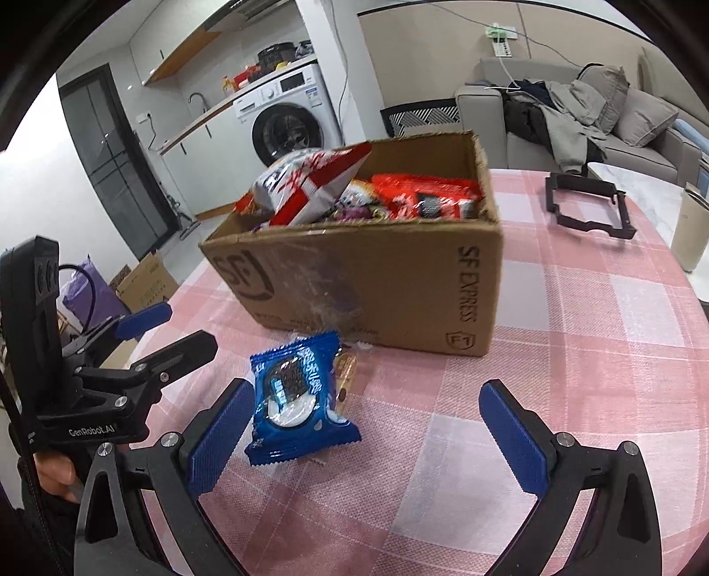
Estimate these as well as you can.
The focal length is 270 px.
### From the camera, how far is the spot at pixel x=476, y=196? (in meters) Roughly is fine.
0.14

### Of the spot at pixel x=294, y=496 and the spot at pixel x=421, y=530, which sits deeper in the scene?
spot at pixel x=294, y=496

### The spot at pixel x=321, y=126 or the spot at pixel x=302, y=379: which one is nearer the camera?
spot at pixel x=302, y=379

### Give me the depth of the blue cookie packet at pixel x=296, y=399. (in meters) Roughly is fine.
0.14

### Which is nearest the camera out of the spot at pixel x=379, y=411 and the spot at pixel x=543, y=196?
spot at pixel x=379, y=411

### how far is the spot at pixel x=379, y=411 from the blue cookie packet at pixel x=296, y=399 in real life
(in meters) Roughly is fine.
0.06

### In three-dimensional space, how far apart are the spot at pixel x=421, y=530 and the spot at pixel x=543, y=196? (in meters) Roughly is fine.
0.39

